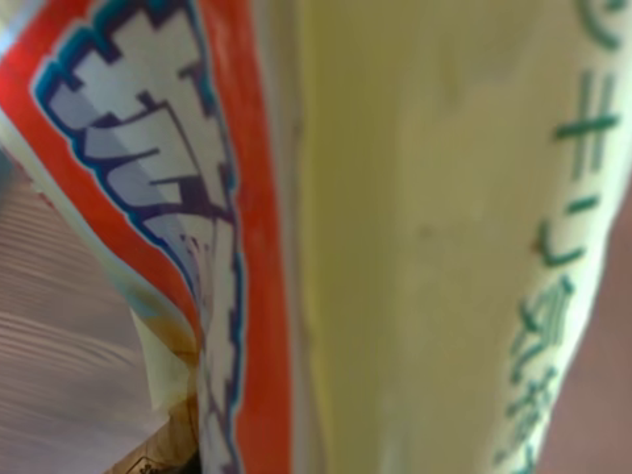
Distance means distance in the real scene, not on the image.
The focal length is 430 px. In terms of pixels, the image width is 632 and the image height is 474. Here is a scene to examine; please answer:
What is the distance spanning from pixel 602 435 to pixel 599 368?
79 millimetres

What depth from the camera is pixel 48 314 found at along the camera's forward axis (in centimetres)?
40.6

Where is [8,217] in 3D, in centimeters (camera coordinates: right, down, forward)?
(-30.3, -1.9, 41.1)

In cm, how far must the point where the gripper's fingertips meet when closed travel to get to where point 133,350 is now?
37.7

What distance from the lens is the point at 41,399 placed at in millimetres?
393

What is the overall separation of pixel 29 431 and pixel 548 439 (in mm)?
557

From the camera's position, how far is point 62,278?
41.4cm

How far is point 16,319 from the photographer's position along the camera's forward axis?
39.9cm

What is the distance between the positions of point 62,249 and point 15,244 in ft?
0.14

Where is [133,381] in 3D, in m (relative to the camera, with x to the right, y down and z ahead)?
(-0.179, 0.142, 0.414)

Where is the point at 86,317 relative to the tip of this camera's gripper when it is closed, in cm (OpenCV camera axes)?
(-22.3, 4.6, 31.8)

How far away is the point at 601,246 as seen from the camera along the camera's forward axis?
0.57 m

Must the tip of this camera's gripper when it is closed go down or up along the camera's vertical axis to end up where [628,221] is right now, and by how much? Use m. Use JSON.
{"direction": "up", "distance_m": 0.054}

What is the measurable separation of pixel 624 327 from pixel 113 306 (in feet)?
2.02

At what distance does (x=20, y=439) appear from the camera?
15.11 inches

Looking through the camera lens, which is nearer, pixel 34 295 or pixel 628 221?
pixel 34 295

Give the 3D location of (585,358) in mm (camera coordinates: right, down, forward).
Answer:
(335, 152, 534)

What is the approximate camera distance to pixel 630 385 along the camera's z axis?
543mm

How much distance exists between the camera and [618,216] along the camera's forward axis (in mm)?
581

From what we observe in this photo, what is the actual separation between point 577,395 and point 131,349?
52.0cm

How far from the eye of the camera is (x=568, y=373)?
526 millimetres

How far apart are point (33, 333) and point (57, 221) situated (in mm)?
110
